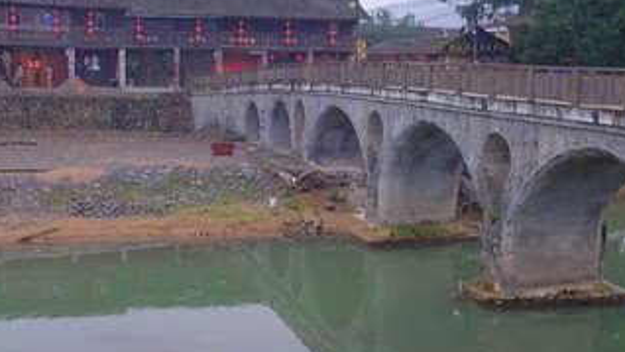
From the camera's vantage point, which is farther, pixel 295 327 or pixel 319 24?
pixel 319 24

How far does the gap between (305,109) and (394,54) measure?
71.2 ft

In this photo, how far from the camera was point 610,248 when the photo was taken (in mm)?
37307

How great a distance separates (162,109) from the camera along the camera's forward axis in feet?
201

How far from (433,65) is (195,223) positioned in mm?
13082

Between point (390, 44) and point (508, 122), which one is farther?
point (390, 44)

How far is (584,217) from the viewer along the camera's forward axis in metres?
28.4

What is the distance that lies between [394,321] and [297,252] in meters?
9.12

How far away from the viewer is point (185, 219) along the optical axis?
1574 inches

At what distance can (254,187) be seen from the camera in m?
43.4

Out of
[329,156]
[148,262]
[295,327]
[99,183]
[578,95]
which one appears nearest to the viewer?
[578,95]

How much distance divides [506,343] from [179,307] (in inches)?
421

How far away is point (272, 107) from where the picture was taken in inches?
2072

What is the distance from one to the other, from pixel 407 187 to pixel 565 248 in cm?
1004

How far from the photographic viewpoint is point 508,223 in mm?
27820

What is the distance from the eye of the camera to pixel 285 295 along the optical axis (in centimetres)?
3138

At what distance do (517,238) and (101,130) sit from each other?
1478 inches

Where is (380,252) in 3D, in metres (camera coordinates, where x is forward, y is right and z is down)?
(36.10, 2.70, 3.05)

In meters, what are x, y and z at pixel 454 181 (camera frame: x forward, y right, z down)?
(38.10, 5.98, 0.25)

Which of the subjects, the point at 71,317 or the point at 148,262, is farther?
the point at 148,262

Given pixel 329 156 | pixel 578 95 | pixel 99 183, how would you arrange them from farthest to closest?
pixel 329 156 > pixel 99 183 > pixel 578 95

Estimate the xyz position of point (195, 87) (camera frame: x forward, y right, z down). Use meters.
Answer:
(62.67, -7.99, -6.03)

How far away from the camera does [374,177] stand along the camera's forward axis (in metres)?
38.1
